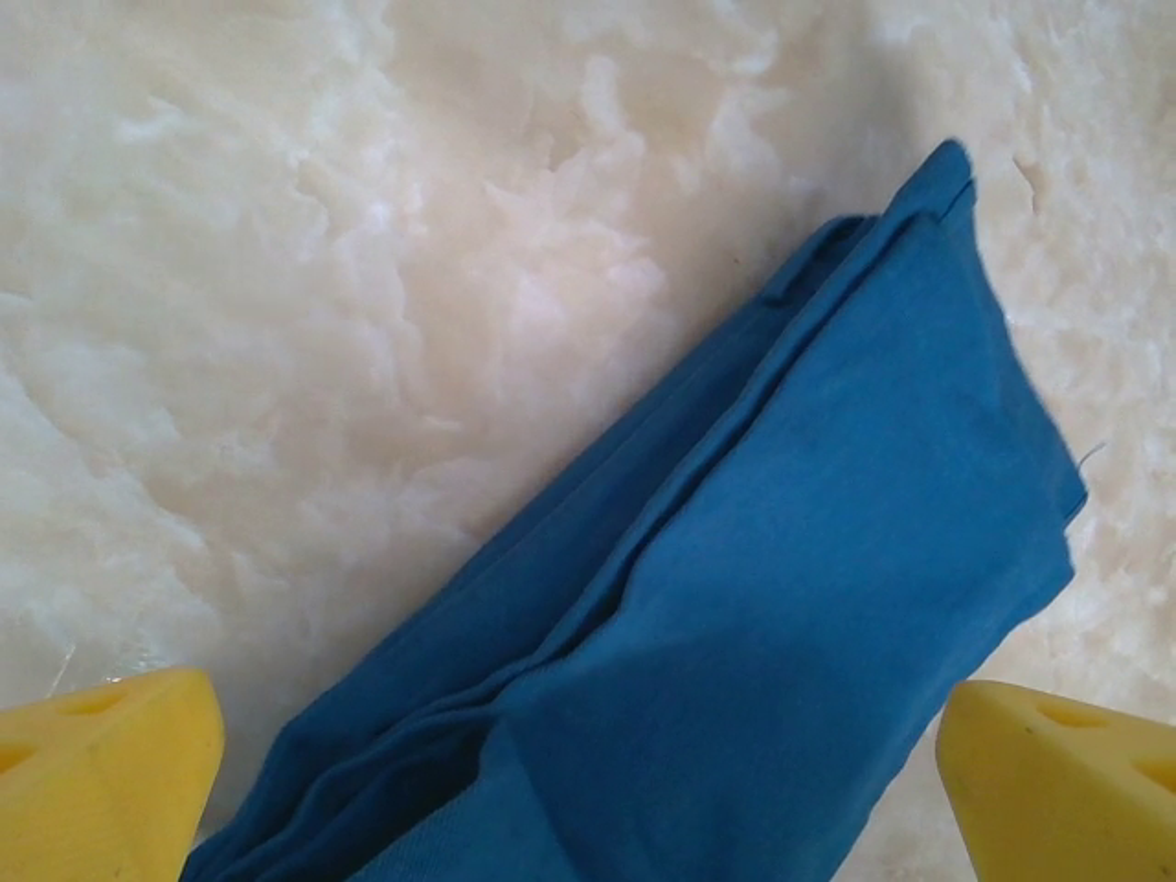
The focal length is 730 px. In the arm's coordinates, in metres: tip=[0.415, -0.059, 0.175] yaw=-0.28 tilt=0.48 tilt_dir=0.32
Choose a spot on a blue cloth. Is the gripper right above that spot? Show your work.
Blue cloth: pixel (675, 680)
Spot straight below the gripper: (390, 466)
Gap right in the picture ~ 0.086 m
Gap up in the picture ~ -0.074 m
Picture right, in the arm's axes = (cos(yaw), sin(yaw)) = (cos(-0.28), sin(-0.28)) = (0.961, -0.276)
Picture up, in the arm's axes = (-sin(yaw), cos(yaw)) = (0.276, 0.961)
Move = gap right * picture right + gap up * picture up = 0.086 * (0.961, -0.276) + (-0.074) * (0.276, 0.961) = (0.062, -0.095) m
Target = tip + move = (0.415, -0.059) + (0.062, -0.095) = (0.477, -0.154) m
Length of the move = sqrt(0.062**2 + (-0.095)**2) = 0.113 m
Lined up (within 0.02 m)? 0.113 >= 0.02, so no
